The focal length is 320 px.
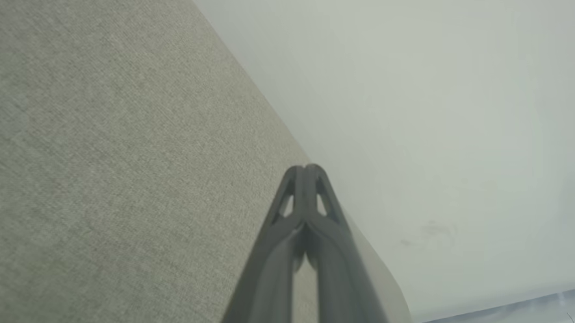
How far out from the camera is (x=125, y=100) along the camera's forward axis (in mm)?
214

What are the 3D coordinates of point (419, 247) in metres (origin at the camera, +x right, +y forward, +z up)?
(0.384, 0.899, -0.251)

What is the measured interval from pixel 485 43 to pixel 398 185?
0.369 metres

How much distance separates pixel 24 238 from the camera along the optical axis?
5.68 inches

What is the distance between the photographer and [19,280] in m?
0.138

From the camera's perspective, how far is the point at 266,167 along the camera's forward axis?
0.332 m

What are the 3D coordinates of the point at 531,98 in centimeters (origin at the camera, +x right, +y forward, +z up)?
(50.7, 60.6, 13.2)

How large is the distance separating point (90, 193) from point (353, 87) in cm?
54.2

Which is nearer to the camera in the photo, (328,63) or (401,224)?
(328,63)

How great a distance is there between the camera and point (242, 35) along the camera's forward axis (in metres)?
0.598

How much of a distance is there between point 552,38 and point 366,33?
0.350 m

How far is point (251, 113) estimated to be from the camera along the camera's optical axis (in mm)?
351

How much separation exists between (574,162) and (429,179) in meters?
0.348

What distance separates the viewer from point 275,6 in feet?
1.840

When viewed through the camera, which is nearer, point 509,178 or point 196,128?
point 196,128

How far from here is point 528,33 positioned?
53.4 centimetres

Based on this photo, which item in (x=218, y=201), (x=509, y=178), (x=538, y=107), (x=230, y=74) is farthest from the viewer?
(x=509, y=178)

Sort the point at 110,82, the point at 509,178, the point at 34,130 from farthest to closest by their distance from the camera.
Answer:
1. the point at 509,178
2. the point at 110,82
3. the point at 34,130

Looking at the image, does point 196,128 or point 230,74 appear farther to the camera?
point 230,74

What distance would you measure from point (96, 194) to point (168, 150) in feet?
0.202

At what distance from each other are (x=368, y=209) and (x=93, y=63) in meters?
0.730

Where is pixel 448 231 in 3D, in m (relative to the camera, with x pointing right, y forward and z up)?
(0.450, 0.853, -0.197)

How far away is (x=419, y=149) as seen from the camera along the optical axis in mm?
705
